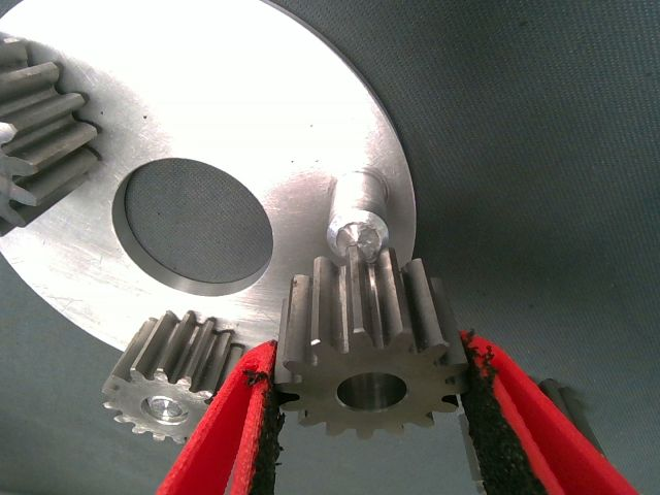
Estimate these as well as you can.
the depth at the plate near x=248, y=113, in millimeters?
103 mm
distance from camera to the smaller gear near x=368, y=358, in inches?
3.0 in
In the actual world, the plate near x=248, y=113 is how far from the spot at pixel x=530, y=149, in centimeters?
7.9 cm
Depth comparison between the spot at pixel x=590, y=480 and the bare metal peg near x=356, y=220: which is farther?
the bare metal peg near x=356, y=220
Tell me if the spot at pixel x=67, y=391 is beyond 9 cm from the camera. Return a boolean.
true
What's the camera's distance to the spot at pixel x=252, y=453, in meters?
0.062 m
